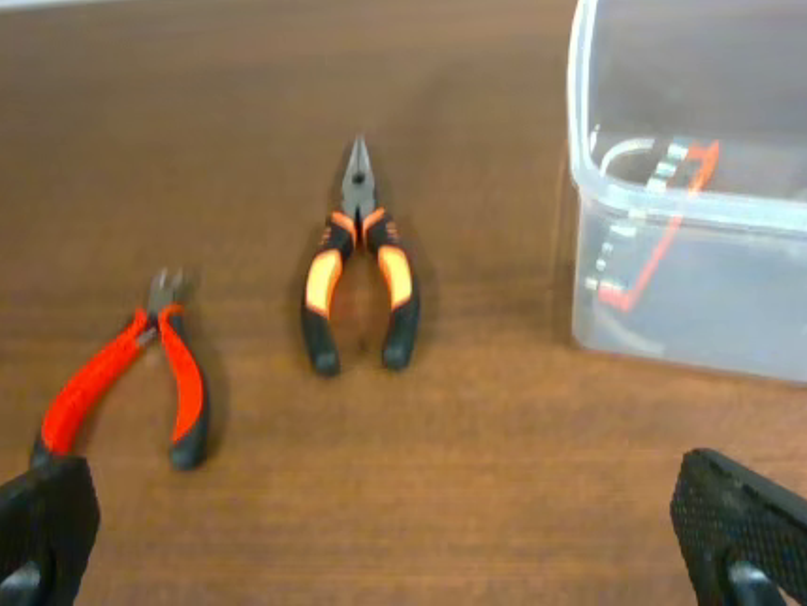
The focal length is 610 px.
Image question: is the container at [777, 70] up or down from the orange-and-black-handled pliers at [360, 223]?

up

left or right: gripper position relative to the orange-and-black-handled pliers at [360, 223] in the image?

right

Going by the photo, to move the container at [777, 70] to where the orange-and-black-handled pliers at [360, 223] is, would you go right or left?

left

